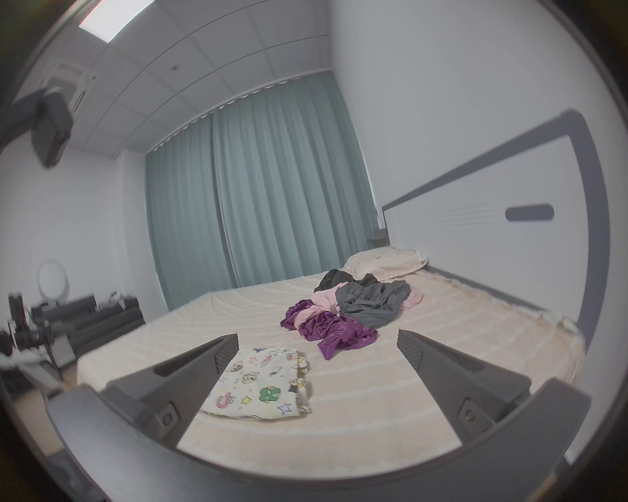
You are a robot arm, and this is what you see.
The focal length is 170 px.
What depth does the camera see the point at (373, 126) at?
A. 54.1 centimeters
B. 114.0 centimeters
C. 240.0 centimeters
B
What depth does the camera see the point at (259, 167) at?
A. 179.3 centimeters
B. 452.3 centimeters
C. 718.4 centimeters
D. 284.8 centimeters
A
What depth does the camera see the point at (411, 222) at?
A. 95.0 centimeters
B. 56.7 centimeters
A
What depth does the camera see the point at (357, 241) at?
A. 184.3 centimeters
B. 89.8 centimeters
A
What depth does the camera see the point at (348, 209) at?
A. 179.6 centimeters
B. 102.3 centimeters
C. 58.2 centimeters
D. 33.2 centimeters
A
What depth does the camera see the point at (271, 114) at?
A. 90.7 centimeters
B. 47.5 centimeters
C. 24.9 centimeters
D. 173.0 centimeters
D
